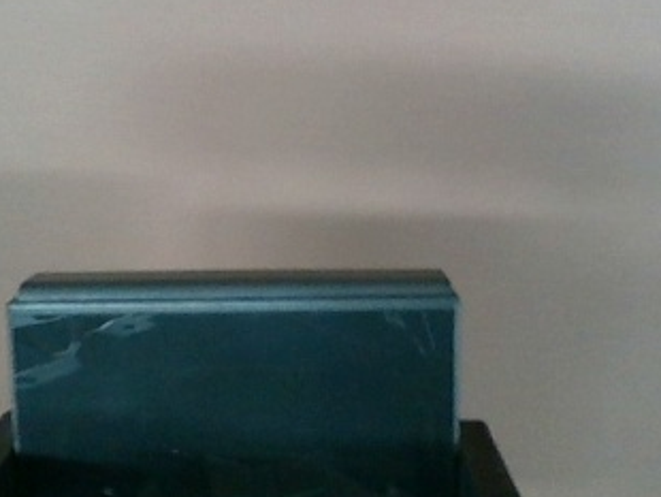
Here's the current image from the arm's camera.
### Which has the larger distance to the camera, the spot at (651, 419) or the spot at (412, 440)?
The spot at (651, 419)

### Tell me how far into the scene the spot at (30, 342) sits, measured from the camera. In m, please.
~0.135 m

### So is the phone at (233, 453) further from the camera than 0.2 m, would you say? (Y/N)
N

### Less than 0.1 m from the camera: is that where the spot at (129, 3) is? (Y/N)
N

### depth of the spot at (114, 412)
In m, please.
~0.138 m

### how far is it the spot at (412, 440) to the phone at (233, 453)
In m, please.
~0.030 m

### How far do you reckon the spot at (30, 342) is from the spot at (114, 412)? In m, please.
~0.018 m

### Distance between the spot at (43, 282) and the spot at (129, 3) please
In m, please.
~0.119 m

